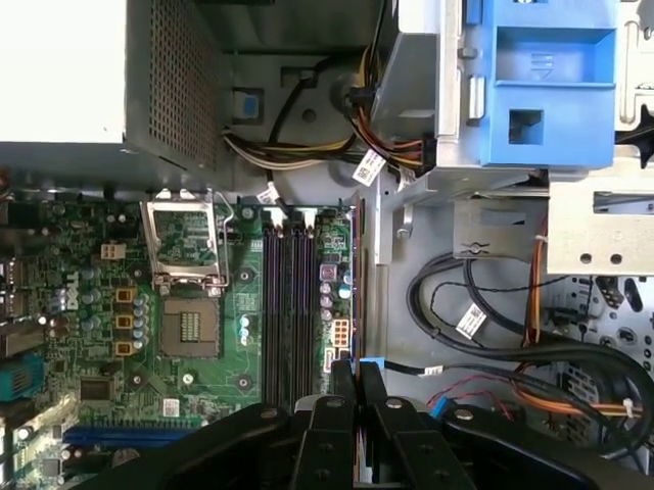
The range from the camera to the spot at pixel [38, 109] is 13.5 centimetres.
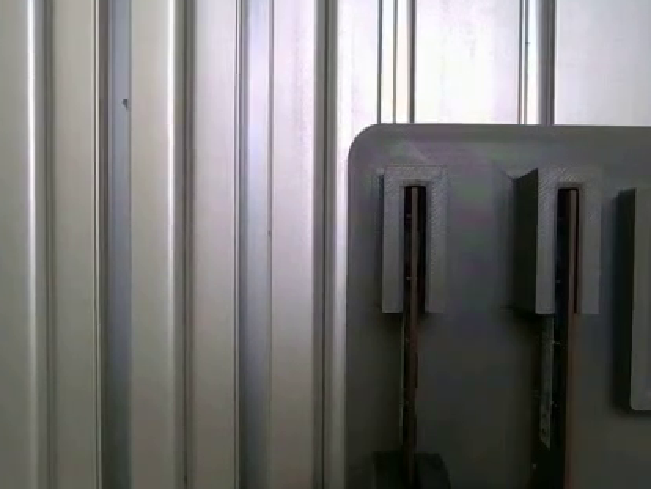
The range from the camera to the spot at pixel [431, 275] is 15.6 centimetres.
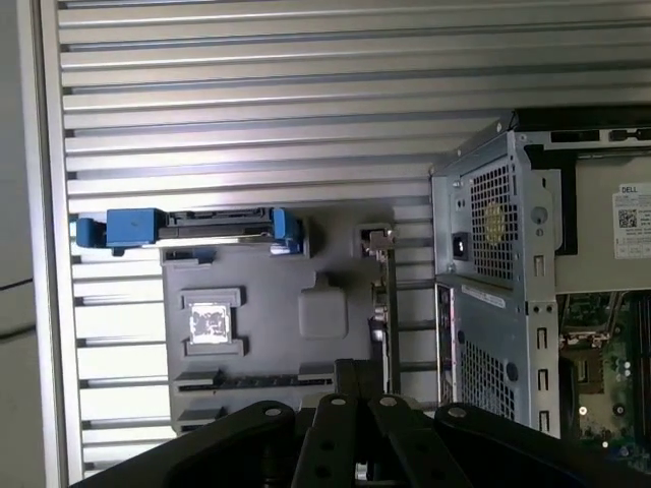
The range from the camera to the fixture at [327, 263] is 37.2 centimetres.
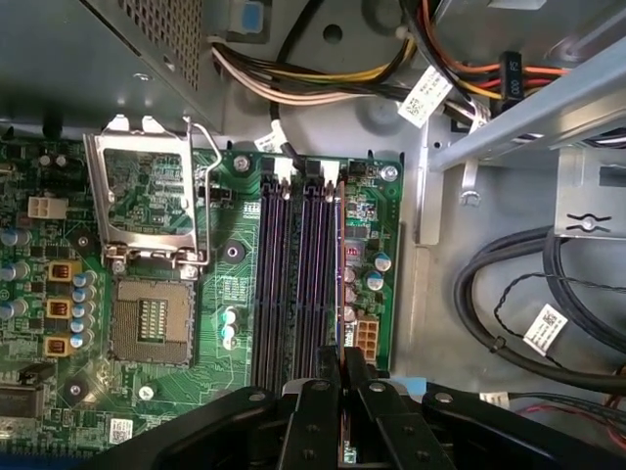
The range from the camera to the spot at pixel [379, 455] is 8.6 centimetres.
